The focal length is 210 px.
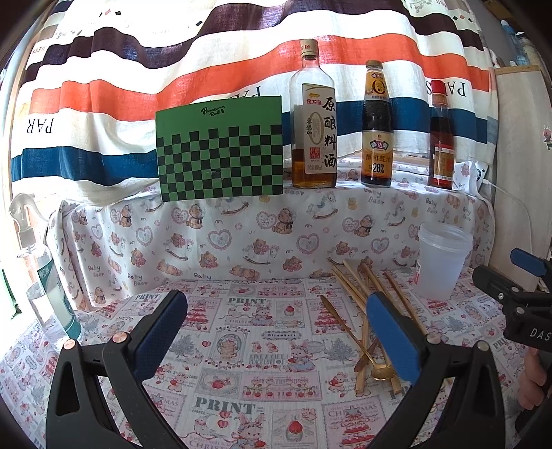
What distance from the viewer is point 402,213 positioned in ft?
1.046

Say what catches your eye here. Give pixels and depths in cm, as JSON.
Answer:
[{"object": "worktop", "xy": [262, 363], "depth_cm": 18.7}, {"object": "striped curtain", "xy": [214, 69], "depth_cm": 28.1}]

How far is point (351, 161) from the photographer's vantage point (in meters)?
0.400

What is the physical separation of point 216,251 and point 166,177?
0.134m

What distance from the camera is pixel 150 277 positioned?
32.9 centimetres

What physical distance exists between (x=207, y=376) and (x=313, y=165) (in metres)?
0.303

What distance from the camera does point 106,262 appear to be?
0.325 meters

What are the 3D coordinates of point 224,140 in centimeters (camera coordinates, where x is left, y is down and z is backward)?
(6.5, -11.6, -24.8)

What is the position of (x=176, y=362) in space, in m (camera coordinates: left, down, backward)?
(0.106, 0.141, -0.178)

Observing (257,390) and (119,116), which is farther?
(119,116)

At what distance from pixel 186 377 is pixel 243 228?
215 mm

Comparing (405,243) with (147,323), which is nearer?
(147,323)

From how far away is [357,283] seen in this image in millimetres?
316

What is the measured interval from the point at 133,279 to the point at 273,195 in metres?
0.291

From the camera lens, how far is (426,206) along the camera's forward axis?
31.3cm

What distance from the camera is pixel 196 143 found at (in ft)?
0.808

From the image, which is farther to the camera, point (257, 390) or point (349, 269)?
point (349, 269)

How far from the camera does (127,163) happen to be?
0.944 feet
